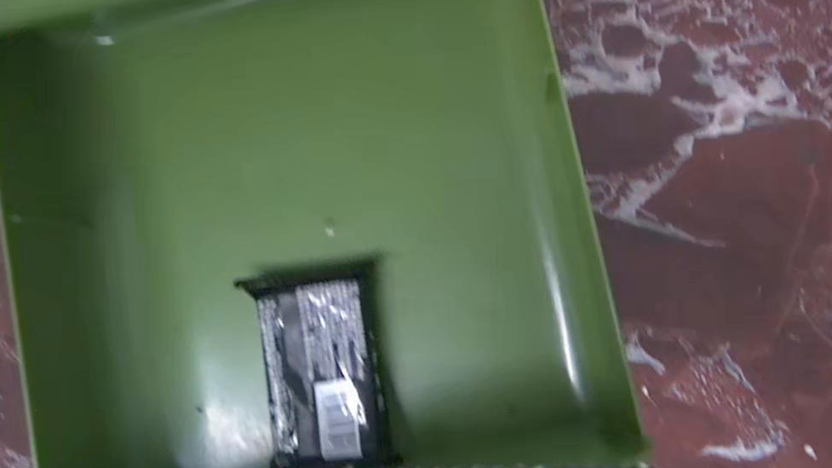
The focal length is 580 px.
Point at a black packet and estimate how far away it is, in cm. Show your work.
Pixel: (324, 383)
Endpoints: (266, 382), (378, 360)
Apparent size = sqrt((378 - 266)**2 + (382 - 360)**2) = 114 px
Physical size ~ 4.3 cm
Distance from the camera = focal length * physical size / apparent size = 580 * 4.3 / 114 = 21.9 cm
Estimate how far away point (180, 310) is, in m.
0.236
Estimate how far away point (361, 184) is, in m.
0.232
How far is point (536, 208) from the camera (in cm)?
22.4
